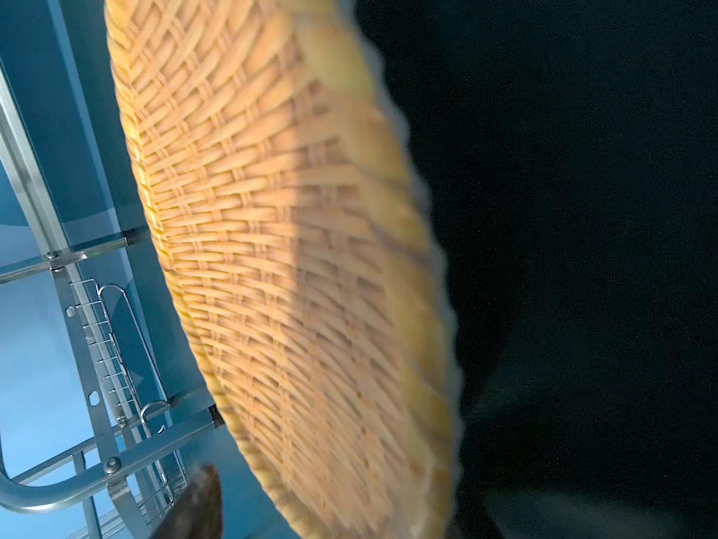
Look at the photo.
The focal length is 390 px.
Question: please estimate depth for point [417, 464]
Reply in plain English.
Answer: Point [417, 464] sits 0.068 m from the camera.

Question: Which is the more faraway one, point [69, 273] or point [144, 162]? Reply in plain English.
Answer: Checking point [69, 273] against point [144, 162], the farther from the camera turns out to be point [69, 273].

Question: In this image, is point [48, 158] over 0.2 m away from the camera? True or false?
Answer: True

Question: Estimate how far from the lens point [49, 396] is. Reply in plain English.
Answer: Along the camera's viewing axis, point [49, 396] is 0.606 m out.

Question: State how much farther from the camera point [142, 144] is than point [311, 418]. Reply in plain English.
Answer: The range offset of point [142, 144] beyond point [311, 418] is 0.039 m.

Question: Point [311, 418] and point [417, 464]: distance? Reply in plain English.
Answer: The segment joining point [311, 418] and point [417, 464] has a length of 0.051 m.

